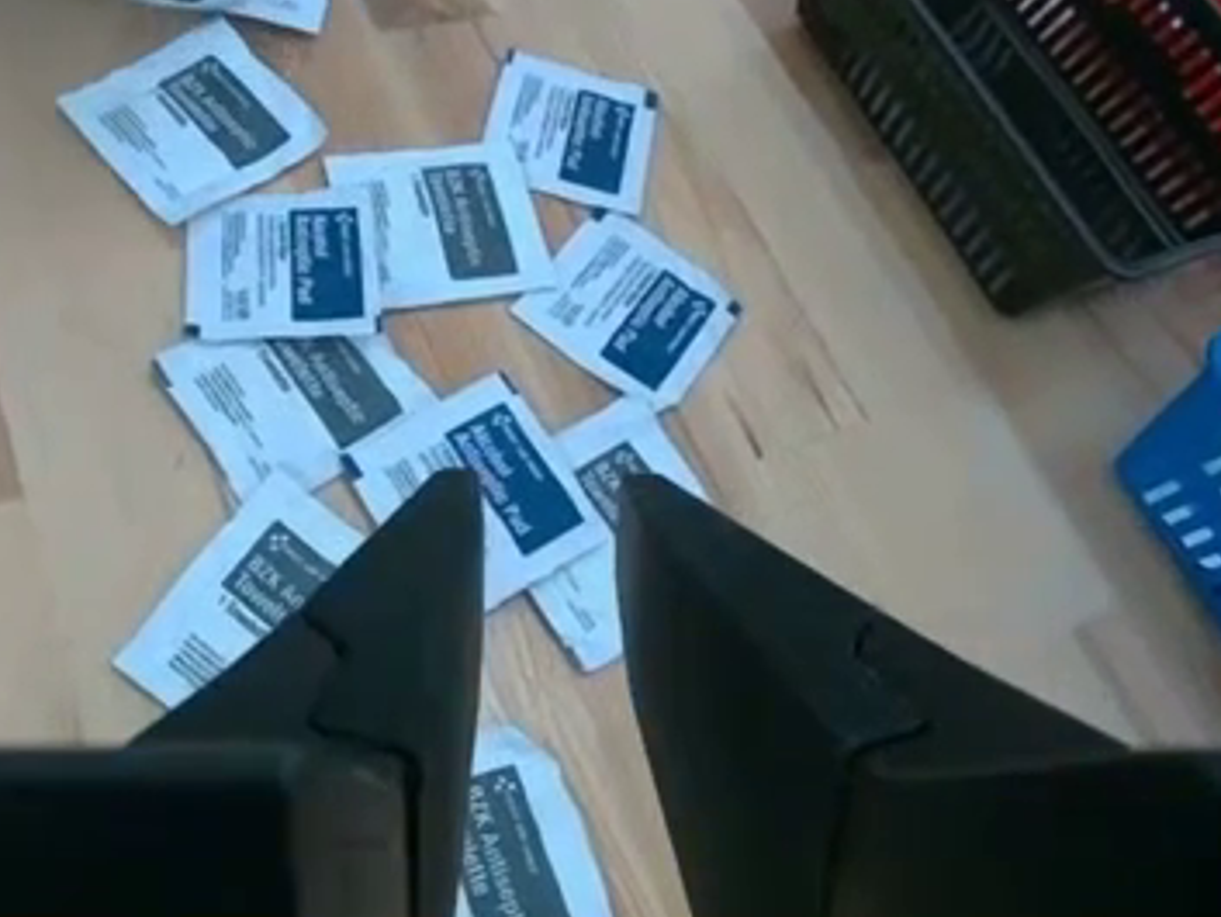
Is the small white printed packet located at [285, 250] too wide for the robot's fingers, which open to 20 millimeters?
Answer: yes
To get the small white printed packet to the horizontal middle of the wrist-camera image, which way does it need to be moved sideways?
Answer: right
